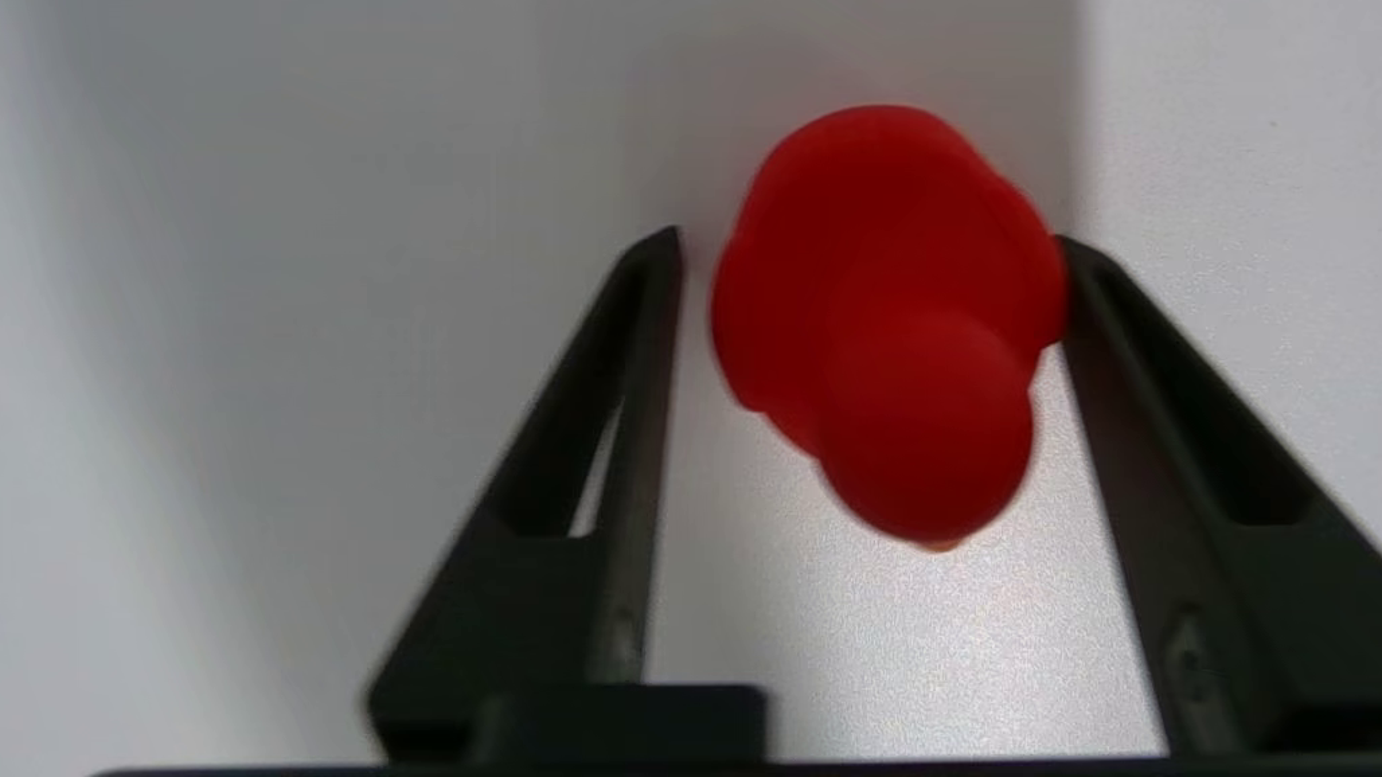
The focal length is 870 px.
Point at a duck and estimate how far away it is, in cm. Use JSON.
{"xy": [891, 327], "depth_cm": 9.6}
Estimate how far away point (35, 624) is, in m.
0.143
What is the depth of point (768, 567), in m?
0.146
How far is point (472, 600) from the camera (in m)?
0.076
